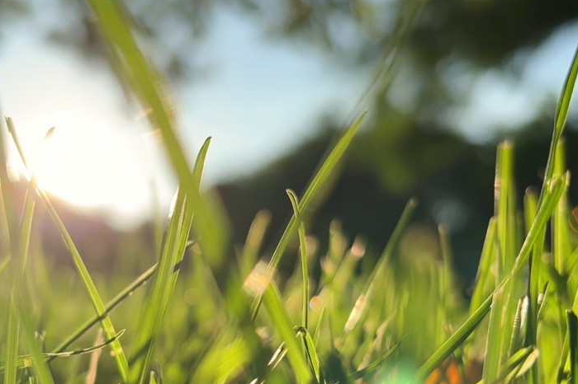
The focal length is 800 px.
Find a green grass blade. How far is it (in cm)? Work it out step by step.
Location: (165, 273)
Edge pixels: (135, 379), (205, 140)
Size in the image = sqrt((205 - 135)^2 + (379 - 140)^2) = 249 px
Real size ≈ 4.6 cm
Depth = focal length * real size / size in the image = 800 * 4.6 / 249 = 14.8 cm
